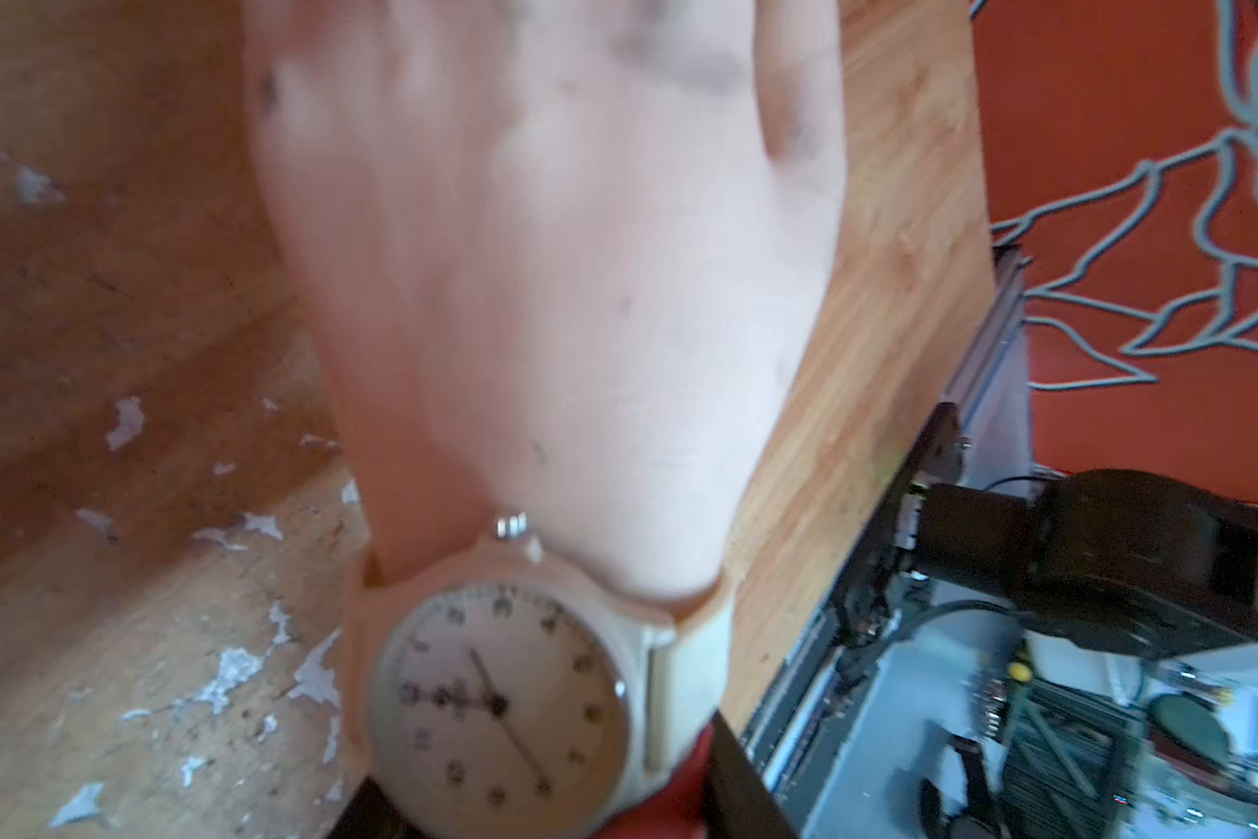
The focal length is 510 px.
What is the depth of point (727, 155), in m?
0.06
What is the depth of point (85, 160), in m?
0.10
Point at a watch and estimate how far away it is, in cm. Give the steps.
Pixel: (497, 760)
Opposite edges: (341, 638), (691, 745)
Size in the image = √((691 − 341)² + (745 − 638)²) = 366 px
True size ≈ 4.9 cm
Depth = focal length × true size / size in the image = 510 × 4.9 / 366 = 6.8 cm
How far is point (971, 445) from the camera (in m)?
0.45
